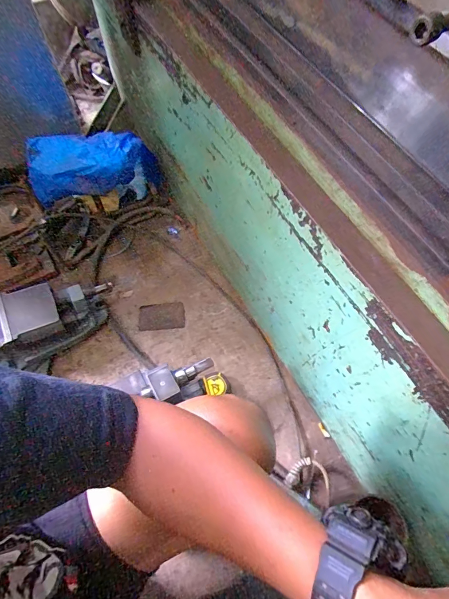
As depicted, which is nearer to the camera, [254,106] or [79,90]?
[254,106]

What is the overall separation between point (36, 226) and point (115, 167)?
287 millimetres

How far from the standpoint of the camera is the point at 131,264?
0.992 m

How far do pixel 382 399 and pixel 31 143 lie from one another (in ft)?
2.980

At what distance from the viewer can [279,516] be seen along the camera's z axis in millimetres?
241

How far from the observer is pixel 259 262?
0.681 m

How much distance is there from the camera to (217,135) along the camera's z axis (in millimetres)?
599

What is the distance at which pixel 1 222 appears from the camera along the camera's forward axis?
1.015 m

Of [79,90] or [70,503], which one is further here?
[79,90]

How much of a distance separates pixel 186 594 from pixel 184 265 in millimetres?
751

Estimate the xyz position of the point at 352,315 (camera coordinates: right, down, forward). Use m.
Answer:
(0.173, 0.021, 0.474)

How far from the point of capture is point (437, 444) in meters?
0.434

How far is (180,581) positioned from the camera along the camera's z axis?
27.32 inches

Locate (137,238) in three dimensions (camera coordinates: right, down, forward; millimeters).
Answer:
(-254, -180, 1027)

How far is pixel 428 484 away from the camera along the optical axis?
49.6cm

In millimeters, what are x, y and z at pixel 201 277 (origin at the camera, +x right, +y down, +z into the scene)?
(-65, -61, 1001)

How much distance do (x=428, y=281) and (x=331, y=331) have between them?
191mm

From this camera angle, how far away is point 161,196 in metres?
1.029

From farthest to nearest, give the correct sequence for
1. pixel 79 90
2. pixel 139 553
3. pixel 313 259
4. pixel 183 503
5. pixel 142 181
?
pixel 79 90
pixel 142 181
pixel 313 259
pixel 139 553
pixel 183 503

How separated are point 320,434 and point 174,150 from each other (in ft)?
2.485

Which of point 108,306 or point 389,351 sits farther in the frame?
point 108,306

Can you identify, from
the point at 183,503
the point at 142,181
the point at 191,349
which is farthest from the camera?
the point at 142,181

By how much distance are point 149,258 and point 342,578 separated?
900mm
